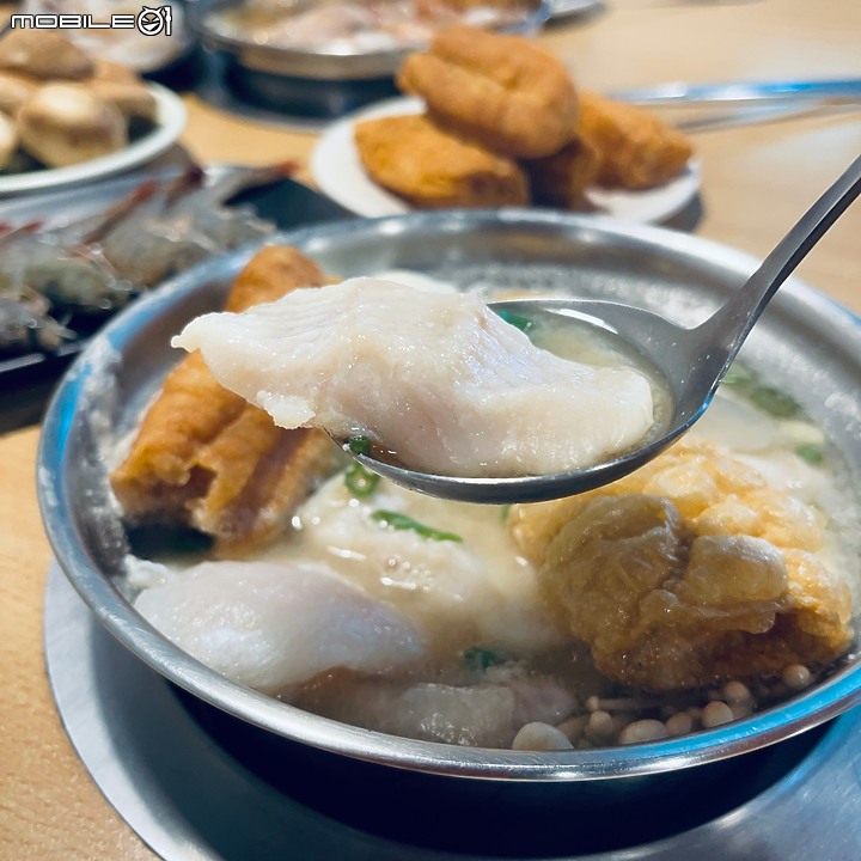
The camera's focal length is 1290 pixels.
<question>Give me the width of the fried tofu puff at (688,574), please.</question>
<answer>5.6 cm</answer>
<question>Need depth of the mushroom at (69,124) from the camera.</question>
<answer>48.8 cm</answer>
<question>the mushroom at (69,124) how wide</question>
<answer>4.2 cm</answer>
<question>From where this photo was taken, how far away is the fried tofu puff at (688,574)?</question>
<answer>28.9 cm</answer>
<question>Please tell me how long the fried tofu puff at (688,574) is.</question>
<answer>7.9 cm</answer>
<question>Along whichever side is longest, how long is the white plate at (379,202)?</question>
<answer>14.1 cm</answer>
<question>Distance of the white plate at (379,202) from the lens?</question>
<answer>46.8 cm</answer>
